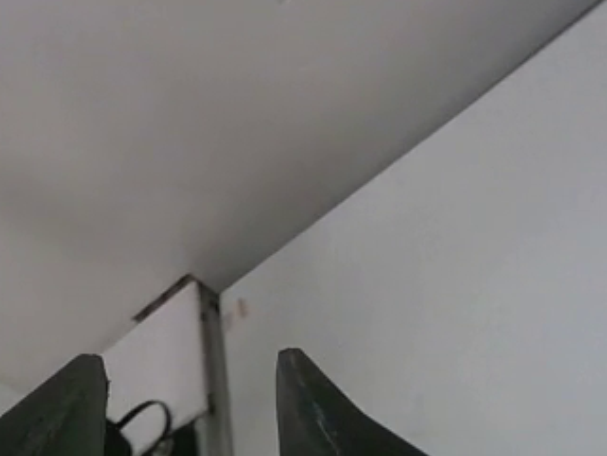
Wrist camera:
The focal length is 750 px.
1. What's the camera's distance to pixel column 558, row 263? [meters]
I'd say 0.513 m.
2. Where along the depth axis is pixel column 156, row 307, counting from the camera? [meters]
I'd estimate 0.848 m.
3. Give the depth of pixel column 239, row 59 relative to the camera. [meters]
Depth: 0.707 m.
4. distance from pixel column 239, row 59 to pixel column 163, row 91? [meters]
Roughly 0.078 m.
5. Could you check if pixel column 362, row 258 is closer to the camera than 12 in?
No.
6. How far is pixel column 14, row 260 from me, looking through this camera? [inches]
Maybe 30.8 in.
